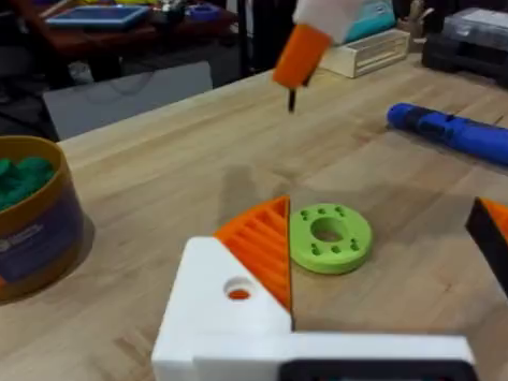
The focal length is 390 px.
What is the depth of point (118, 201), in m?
0.47
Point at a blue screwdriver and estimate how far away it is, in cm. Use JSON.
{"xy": [489, 142], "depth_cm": 51.4}
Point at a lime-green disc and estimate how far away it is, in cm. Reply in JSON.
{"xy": [329, 228], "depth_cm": 41.8}
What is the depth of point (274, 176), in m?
0.51
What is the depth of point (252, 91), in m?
0.72
